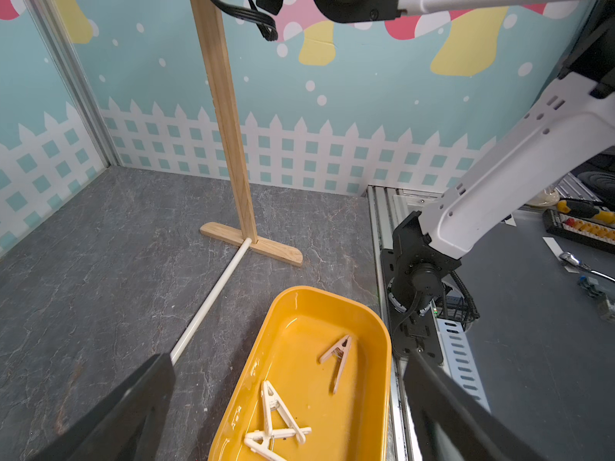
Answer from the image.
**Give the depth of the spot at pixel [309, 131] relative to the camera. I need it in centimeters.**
Seen from the camera, the spot at pixel [309, 131] lies at a depth of 60.5cm.

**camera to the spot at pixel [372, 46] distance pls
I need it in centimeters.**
The camera sees the spot at pixel [372, 46] at a depth of 48.5cm.

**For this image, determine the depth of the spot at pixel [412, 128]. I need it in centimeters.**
Looking through the camera, the spot at pixel [412, 128] is about 57.9cm away.

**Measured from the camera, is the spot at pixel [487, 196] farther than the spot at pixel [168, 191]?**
no

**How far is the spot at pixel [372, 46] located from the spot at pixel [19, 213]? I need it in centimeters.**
The direct distance between the spot at pixel [372, 46] and the spot at pixel [19, 213] works out to 78.3cm.

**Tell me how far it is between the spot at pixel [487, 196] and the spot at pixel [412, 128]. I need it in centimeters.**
A straight line from the spot at pixel [487, 196] to the spot at pixel [412, 128] would be 32.8cm long.

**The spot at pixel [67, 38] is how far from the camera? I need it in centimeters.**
Measured from the camera, the spot at pixel [67, 38] is 51.1cm away.

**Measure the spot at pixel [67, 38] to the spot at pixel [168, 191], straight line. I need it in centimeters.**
Taking depth into account, the spot at pixel [67, 38] and the spot at pixel [168, 191] are 36.7cm apart.

